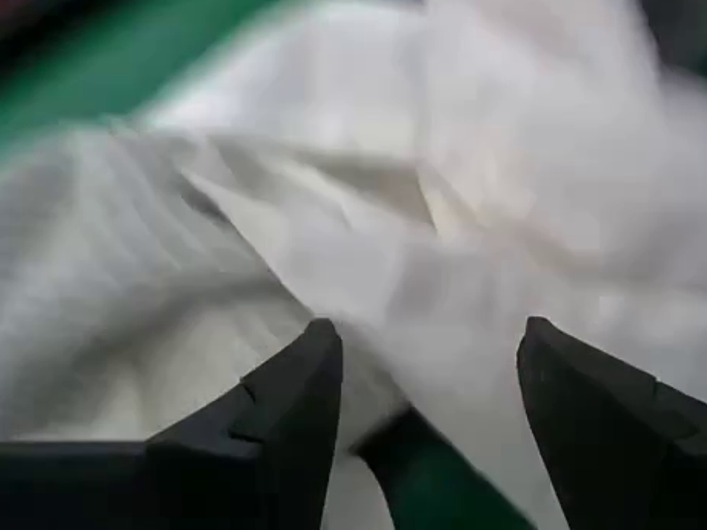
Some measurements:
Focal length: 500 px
Counting only the direction the gripper points, the white towel at (503, 208) is ahead of the jaw tips by 5.3 centimetres.
The lateral shift required before the jaws line up with the white towel at (503, 208) is 2.7 centimetres to the right.
